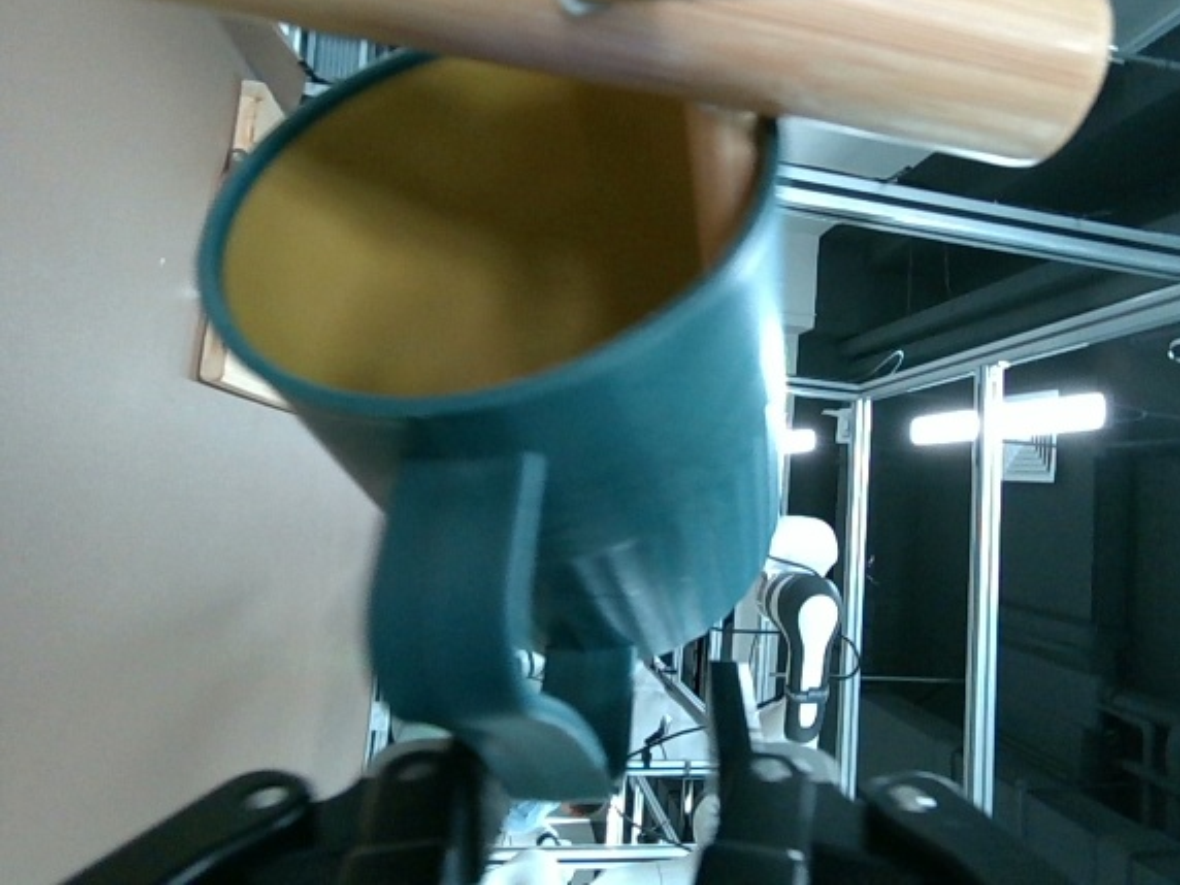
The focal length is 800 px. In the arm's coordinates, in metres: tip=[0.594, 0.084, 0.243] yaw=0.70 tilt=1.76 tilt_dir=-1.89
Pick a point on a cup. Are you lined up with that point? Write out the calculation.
Cup: at (619, 432)
Where the gripper would land if lowered straight down: left of the picture
Gap right in the picture ≈ 0.096 m
Gap up in the picture ≈ -0.018 m
Picture right, in the arm's axes = (cos(yaw), sin(yaw)) = (cos(0.70), sin(0.70)) = (0.765, 0.644)
Picture up, in the arm's axes = (-sin(yaw), cos(yaw)) = (-0.644, 0.765)
Move = gap right × picture right + gap up × picture up = 0.096 × (0.765, 0.644) + (-0.018) × (-0.644, 0.765) = (0.085, 0.048) m
Goal = tip + move = (0.594, 0.084) + (0.085, 0.048) = (0.679, 0.132) m
Length of the move = √(0.085² + 0.048²) = 0.098 m
Lined up (within 0.02 m)? 0.098 ≥ 0.02, so no
